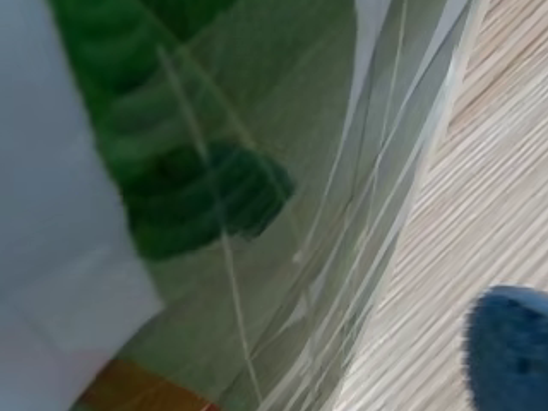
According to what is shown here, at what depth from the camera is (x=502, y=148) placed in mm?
264

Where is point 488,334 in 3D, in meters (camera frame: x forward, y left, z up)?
(0.108, -0.035, -0.021)

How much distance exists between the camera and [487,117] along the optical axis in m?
0.273

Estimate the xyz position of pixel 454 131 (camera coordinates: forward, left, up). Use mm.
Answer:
(270, -70, 28)

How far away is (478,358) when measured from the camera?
111 millimetres

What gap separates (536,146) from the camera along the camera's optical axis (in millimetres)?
264

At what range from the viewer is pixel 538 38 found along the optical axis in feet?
0.977

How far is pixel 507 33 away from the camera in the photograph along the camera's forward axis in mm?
300

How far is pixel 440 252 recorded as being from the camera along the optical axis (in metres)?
0.238

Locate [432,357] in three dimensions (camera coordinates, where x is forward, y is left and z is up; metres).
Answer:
(0.215, -0.051, -0.049)

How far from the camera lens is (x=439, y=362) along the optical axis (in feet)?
0.701

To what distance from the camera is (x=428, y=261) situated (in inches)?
9.28
